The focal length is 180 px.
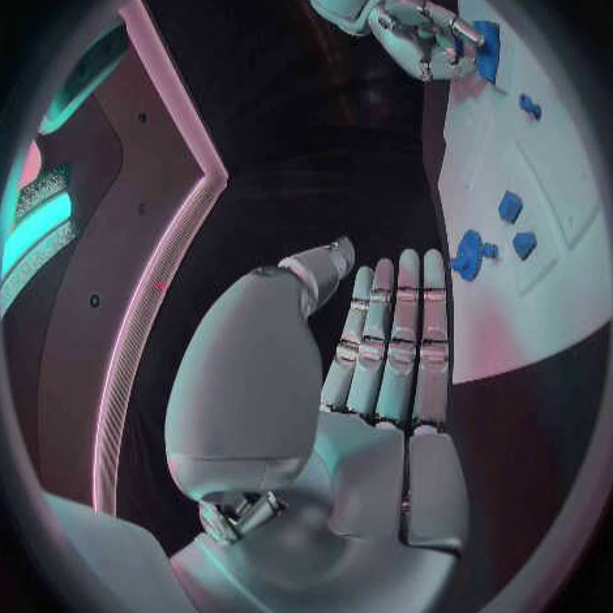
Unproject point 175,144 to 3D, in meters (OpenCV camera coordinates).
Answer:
(-1.316, -1.302, 1.182)

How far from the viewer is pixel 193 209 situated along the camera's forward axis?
1391 millimetres

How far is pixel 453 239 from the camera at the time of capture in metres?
0.246

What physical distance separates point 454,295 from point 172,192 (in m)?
2.060

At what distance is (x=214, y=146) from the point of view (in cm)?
143.4

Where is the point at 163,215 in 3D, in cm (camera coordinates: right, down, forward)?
(-132.9, -67.5, 123.8)

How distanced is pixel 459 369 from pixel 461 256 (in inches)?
5.35

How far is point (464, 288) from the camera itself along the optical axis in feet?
0.658

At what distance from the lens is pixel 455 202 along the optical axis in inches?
8.93

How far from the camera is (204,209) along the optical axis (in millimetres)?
1457

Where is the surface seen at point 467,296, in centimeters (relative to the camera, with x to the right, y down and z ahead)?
(23.8, -1.2, 19.4)

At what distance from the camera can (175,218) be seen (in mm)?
1284

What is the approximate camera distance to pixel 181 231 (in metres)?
1.314

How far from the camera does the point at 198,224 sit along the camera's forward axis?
55.78 inches
